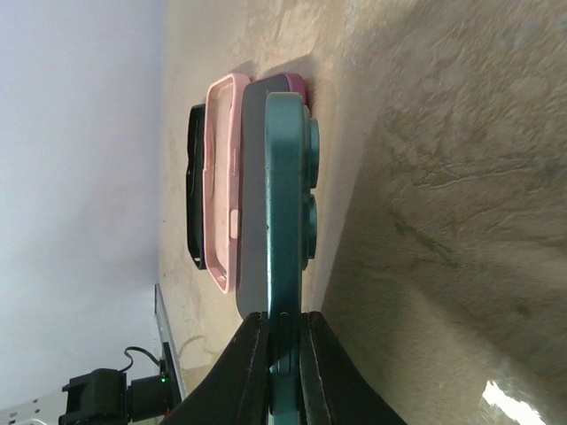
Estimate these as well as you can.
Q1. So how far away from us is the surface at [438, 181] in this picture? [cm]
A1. 9.4 centimeters

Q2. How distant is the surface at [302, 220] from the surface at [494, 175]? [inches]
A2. 1.8 inches

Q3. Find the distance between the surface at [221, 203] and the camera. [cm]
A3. 27.7 centimeters

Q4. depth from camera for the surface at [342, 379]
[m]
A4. 0.059 meters

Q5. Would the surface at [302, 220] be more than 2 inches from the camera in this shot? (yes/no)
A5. yes

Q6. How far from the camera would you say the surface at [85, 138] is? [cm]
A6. 69.7 centimeters

